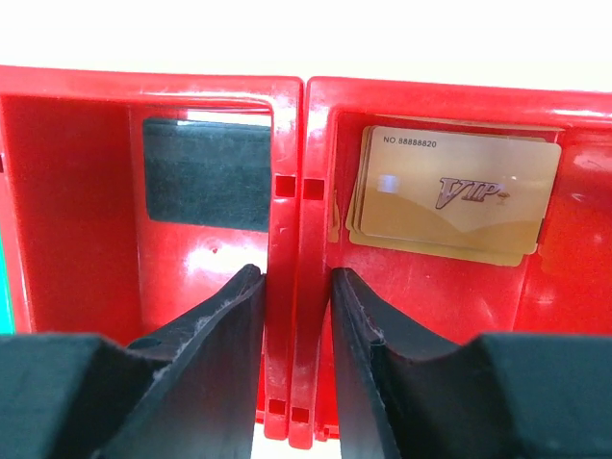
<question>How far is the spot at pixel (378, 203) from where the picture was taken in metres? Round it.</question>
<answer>0.16 meters</answer>
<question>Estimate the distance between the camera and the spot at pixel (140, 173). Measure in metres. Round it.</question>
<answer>0.19 meters</answer>
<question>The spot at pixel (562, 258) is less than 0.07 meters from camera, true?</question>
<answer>No</answer>
